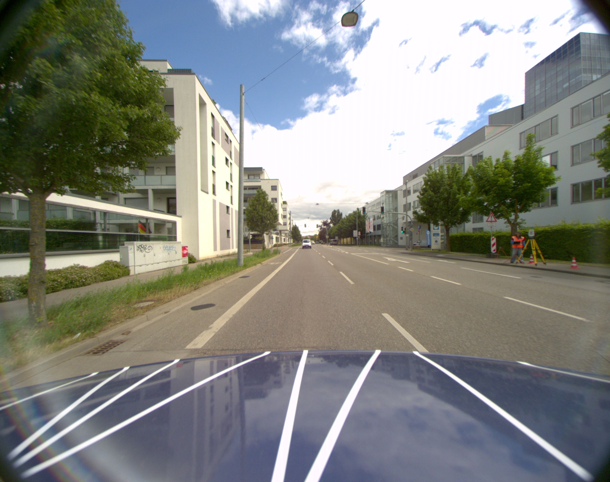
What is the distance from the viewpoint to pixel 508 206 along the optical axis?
16.7 m

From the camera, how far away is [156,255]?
12.1 m

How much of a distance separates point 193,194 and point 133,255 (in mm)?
8752

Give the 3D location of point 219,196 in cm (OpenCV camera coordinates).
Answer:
(-920, -502, 2284)

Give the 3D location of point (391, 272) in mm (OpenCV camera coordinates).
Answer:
(4058, 1383, 10172)

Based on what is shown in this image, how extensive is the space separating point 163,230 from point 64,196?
17973 mm

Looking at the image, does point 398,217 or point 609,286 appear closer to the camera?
point 609,286

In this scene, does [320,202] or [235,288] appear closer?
[235,288]

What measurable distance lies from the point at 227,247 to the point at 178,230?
747cm

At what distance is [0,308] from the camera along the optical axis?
19.1 feet

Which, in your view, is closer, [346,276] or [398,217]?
[346,276]

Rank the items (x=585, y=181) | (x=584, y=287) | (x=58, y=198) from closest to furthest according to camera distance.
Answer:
(x=58, y=198)
(x=584, y=287)
(x=585, y=181)

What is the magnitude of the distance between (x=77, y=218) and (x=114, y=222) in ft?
12.3

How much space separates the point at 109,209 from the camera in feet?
36.8

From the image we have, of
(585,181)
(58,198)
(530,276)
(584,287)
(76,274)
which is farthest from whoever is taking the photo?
(585,181)

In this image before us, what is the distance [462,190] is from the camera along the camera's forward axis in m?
20.9

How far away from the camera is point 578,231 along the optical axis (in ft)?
42.3

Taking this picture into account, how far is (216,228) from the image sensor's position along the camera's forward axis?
71.7 feet

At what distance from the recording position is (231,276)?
9.85 meters

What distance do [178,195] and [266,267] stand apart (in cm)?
1290

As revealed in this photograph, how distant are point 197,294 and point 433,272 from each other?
9652 millimetres

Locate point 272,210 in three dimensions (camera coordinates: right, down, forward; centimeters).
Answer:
(-367, -353, 2318)

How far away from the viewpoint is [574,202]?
20.5 meters
